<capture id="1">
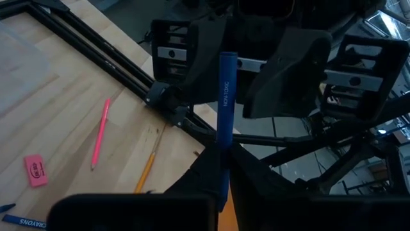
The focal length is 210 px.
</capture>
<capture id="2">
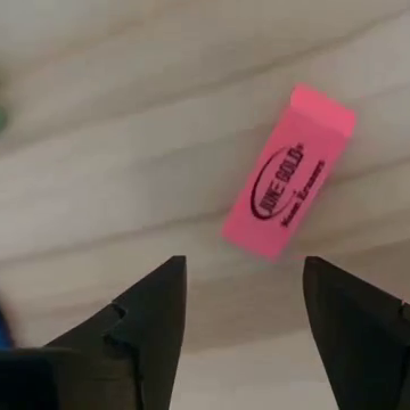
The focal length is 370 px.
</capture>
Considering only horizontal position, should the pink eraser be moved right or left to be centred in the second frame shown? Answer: left
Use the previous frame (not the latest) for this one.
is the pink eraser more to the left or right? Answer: left
